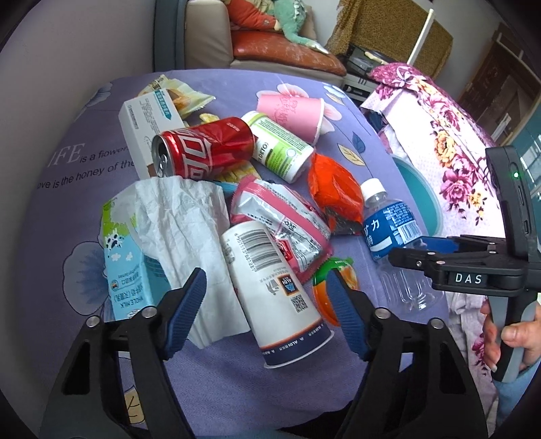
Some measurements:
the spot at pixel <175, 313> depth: 74 millimeters
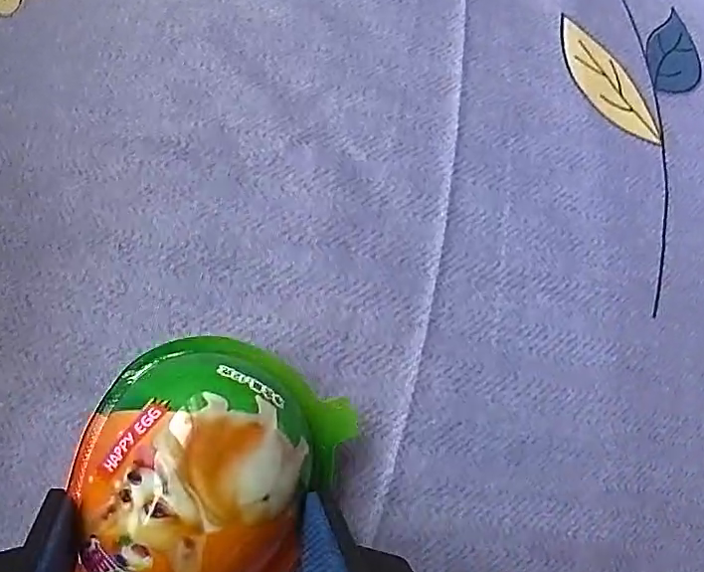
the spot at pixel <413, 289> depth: 158 millimeters
